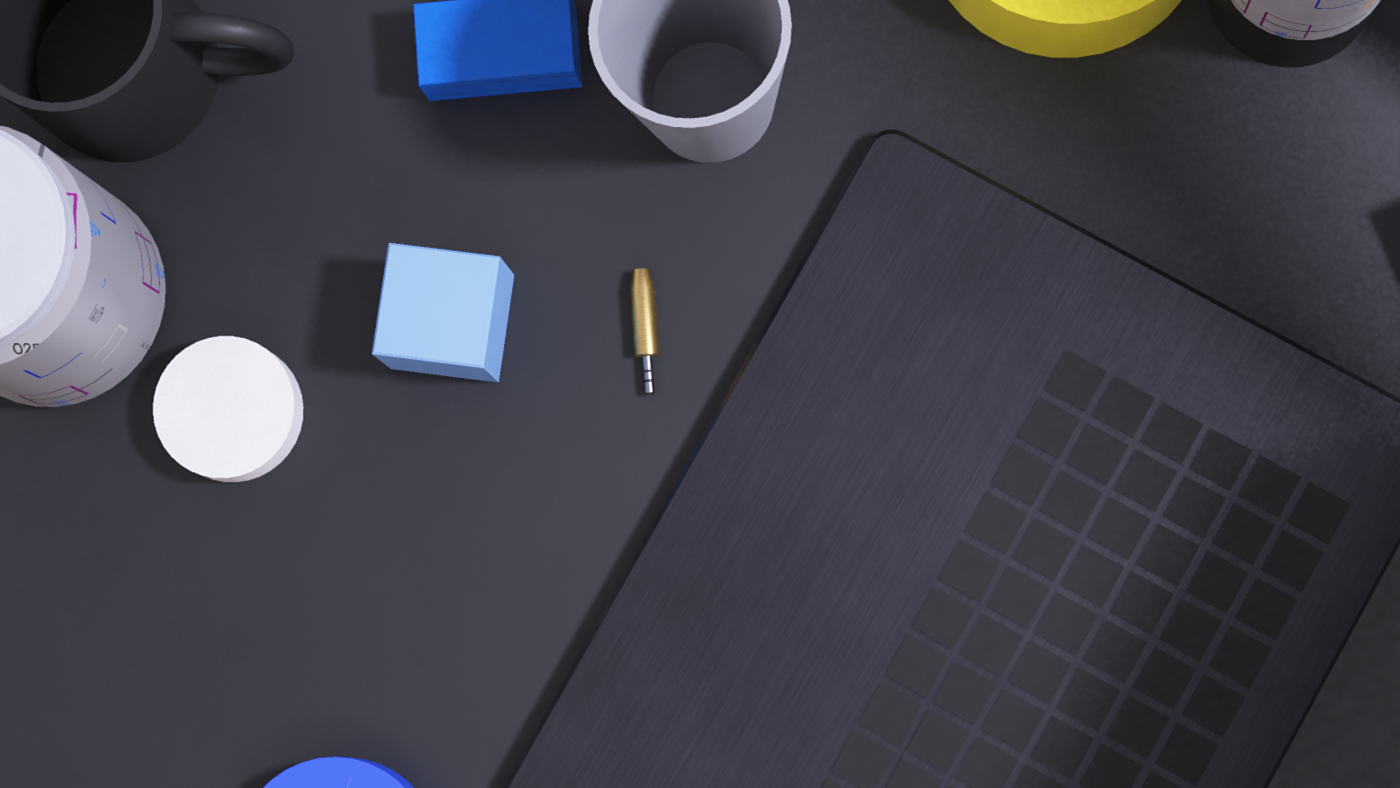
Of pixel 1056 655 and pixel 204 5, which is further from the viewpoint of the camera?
pixel 204 5

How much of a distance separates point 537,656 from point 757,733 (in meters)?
0.08

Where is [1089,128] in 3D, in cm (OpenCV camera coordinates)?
(13.9, -9.5, 103.3)

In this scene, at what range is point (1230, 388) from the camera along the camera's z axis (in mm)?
1006

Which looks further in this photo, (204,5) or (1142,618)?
(204,5)

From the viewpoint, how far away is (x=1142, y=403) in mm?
1007

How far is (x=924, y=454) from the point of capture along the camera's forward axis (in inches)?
39.79

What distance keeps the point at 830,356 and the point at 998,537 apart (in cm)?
8.7

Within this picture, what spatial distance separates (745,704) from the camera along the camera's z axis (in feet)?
3.29

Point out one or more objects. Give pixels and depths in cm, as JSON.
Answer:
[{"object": "mug", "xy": [104, 50], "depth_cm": 105.8}, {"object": "cap", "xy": [228, 409], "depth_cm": 102.6}]

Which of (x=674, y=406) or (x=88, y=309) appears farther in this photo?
(x=674, y=406)

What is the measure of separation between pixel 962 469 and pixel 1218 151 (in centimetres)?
14.7

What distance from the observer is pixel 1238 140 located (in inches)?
40.52

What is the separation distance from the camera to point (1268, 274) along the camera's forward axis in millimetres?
1022

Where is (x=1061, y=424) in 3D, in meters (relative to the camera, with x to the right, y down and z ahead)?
(0.126, 0.011, 1.008)

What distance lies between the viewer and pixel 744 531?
1012 mm

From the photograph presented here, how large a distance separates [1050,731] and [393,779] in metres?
0.23

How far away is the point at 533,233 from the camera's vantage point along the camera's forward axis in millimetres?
1043
